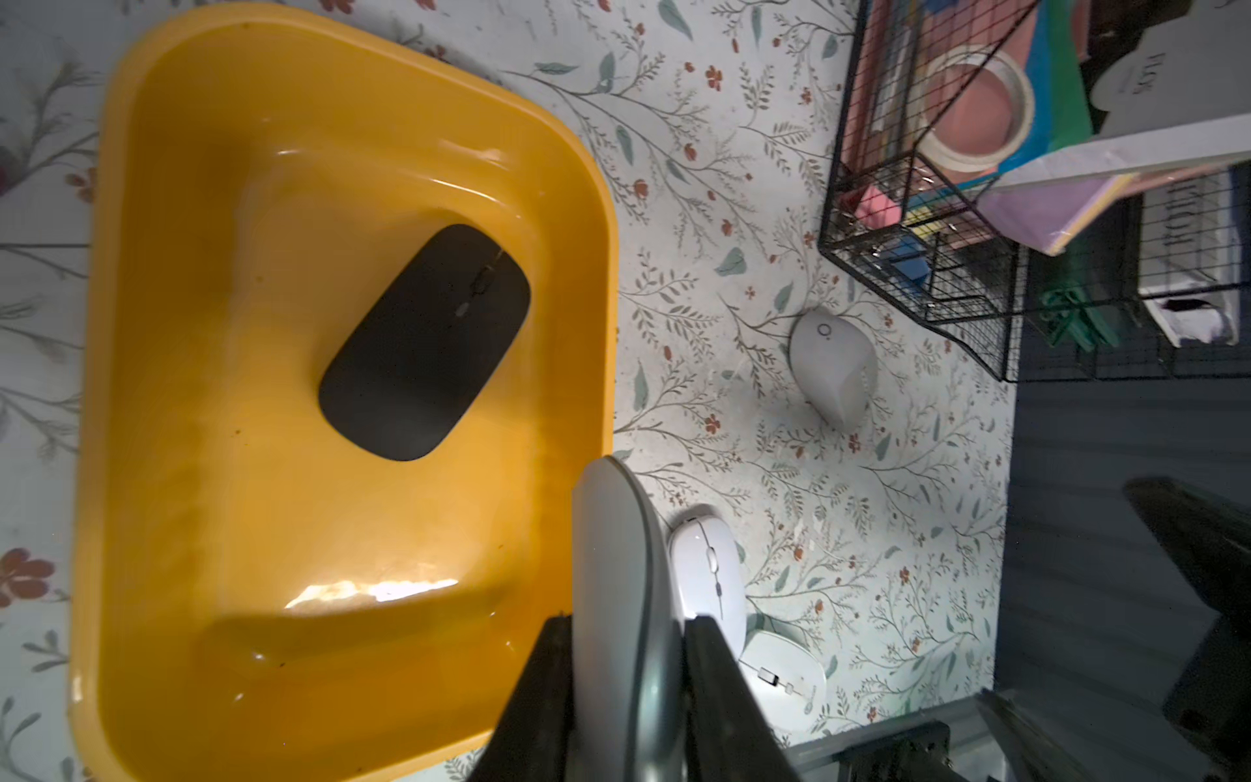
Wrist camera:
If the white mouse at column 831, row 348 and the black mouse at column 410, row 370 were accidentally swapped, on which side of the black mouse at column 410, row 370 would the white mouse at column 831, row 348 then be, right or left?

left

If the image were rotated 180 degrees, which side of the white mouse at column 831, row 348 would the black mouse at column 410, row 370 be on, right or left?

right

